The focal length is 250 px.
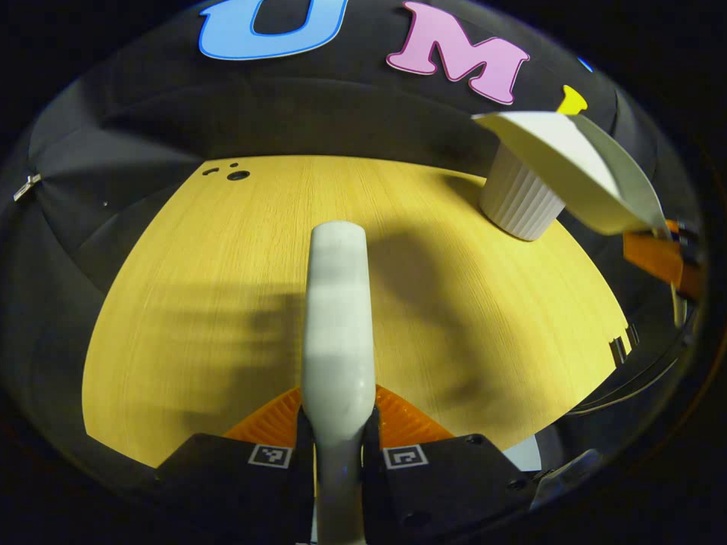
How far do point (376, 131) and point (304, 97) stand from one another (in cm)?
20.7

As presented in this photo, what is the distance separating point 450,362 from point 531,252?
0.35m

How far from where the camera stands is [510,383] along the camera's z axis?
0.737ft

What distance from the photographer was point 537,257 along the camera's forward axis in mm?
409

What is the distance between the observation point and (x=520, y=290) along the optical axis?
1.098 feet

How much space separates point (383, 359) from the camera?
0.23 m

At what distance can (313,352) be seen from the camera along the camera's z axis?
0.352ft

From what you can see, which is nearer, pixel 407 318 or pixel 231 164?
pixel 407 318

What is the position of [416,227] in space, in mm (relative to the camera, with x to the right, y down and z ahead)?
(91, -87, 403)

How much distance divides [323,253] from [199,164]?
26.32 inches

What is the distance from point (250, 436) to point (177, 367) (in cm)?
18.0

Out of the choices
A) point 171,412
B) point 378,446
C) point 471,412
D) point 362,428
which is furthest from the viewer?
point 471,412

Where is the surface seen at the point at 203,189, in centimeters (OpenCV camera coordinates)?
(-34.1, -21.0, 41.4)

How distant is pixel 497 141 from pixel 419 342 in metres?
0.67

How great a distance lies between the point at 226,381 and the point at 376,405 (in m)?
0.16

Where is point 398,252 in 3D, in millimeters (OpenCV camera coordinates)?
(52, -33, 350)

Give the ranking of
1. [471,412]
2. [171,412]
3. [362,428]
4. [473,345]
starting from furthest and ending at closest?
[473,345]
[471,412]
[171,412]
[362,428]

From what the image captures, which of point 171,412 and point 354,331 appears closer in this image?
point 354,331

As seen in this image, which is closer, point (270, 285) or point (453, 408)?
point (453, 408)

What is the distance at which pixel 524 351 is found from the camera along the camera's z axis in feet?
0.84

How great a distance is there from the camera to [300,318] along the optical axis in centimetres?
25.1

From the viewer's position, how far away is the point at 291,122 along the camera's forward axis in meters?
0.46

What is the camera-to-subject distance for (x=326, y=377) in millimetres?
101
